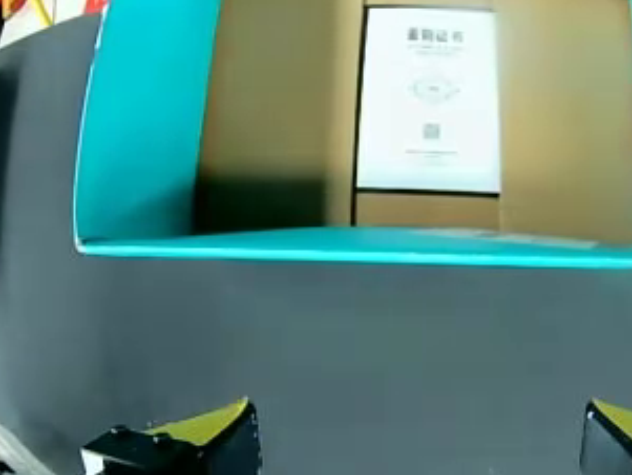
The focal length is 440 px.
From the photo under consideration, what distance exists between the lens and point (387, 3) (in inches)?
13.87

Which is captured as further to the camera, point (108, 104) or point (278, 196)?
point (278, 196)

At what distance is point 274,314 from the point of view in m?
0.36

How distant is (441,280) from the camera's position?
33.4 centimetres

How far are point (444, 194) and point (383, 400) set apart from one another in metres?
0.17

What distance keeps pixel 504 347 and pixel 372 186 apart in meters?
0.17

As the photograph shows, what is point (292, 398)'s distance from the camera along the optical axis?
0.36m

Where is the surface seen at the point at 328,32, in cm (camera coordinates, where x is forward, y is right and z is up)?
(36.3, 0.3, 17.9)

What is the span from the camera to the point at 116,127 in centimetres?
26.3

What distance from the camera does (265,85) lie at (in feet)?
1.22

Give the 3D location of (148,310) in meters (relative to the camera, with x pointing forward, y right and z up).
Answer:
(0.394, -0.161, -0.064)

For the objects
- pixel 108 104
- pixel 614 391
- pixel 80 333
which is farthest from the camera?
pixel 80 333

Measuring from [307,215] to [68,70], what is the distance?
34.8 cm

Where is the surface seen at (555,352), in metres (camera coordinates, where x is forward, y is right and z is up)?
(0.312, 0.190, -0.093)

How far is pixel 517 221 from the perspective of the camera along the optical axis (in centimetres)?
32.3

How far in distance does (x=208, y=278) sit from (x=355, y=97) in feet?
0.64

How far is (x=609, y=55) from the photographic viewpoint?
30.4cm

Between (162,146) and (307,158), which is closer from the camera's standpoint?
(162,146)

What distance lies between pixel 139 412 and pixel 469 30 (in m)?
0.47

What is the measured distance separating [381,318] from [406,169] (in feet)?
0.39

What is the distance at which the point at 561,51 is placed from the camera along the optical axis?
31.5 cm

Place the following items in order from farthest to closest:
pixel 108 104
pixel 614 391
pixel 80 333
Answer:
pixel 80 333 > pixel 614 391 > pixel 108 104

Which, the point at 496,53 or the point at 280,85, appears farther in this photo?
the point at 280,85
